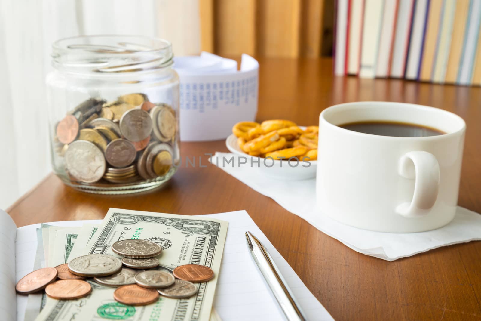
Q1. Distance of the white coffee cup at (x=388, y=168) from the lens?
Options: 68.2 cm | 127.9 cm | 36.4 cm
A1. 36.4 cm

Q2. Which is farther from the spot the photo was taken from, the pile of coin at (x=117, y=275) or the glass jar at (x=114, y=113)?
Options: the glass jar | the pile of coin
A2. the glass jar

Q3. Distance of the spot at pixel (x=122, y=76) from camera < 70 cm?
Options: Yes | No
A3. Yes

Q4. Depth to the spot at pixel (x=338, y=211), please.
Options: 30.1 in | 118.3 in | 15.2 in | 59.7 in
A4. 15.2 in

